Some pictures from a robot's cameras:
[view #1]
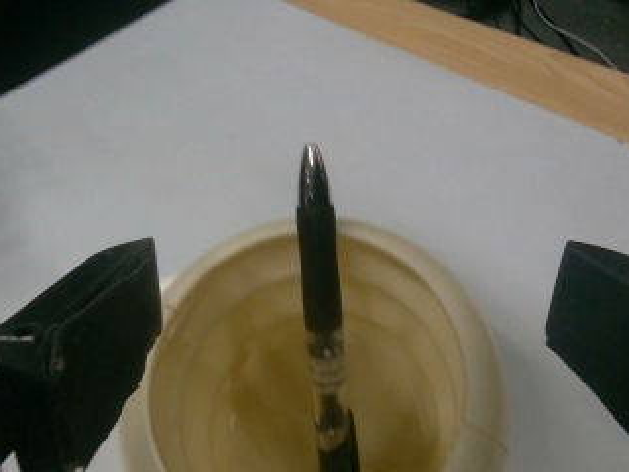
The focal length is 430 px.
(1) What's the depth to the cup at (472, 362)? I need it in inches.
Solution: about 4.0 in
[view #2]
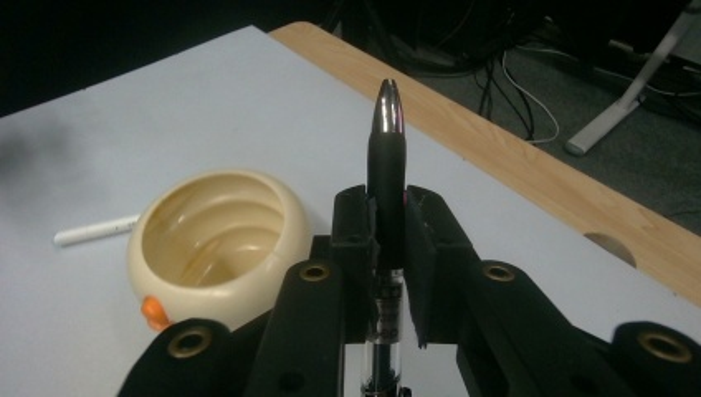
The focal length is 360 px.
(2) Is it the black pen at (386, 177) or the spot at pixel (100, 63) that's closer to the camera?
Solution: the black pen at (386, 177)
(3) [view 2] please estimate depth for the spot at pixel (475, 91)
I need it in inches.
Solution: about 59.2 in
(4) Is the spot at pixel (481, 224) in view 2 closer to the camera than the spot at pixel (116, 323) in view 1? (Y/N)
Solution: N
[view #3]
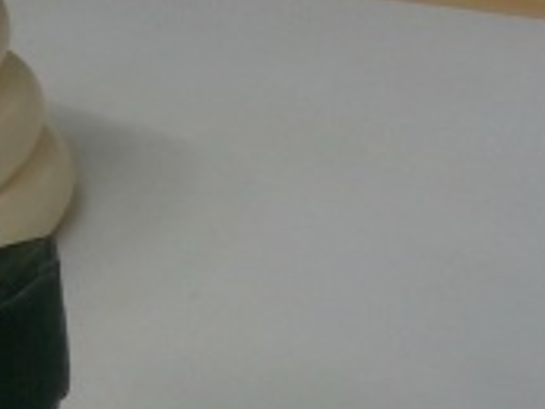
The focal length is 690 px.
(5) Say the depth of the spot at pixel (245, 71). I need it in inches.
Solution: about 14.2 in
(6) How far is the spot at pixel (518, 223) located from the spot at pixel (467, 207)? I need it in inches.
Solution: about 0.8 in
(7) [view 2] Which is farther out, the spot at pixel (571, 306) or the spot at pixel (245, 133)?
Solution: the spot at pixel (245, 133)
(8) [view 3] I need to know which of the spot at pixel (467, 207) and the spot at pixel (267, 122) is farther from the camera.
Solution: the spot at pixel (267, 122)
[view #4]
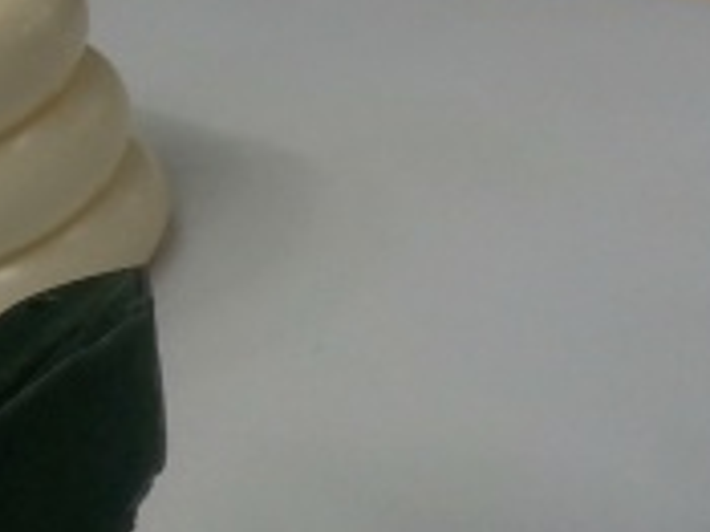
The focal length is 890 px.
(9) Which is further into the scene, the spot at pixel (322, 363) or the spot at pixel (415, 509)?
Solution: the spot at pixel (322, 363)
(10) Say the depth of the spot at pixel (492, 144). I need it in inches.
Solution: about 12.1 in
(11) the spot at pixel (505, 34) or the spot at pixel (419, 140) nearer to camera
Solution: the spot at pixel (419, 140)
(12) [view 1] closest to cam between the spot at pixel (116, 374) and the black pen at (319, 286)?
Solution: the spot at pixel (116, 374)
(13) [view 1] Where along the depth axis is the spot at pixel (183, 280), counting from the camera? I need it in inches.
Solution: about 4.8 in
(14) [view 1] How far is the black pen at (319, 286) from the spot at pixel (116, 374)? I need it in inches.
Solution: about 2.5 in
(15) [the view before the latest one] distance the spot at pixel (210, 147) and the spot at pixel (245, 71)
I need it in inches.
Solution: about 2.6 in
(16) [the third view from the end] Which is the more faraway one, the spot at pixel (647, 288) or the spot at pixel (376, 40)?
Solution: the spot at pixel (376, 40)
